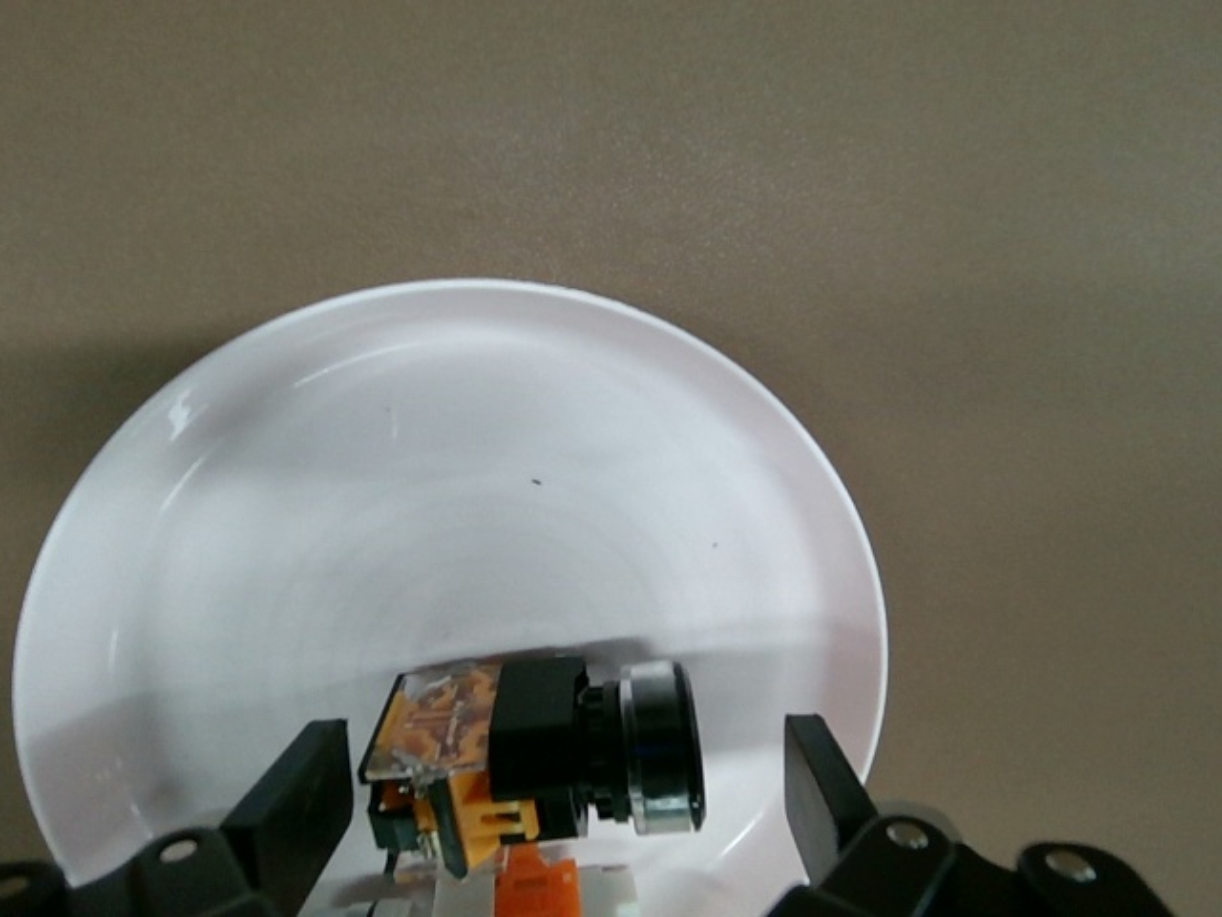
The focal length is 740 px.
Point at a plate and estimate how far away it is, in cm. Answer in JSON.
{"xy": [409, 476], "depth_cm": 16.5}
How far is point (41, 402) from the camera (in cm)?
15.3
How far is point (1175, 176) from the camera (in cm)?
18.0
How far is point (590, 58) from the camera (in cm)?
15.5
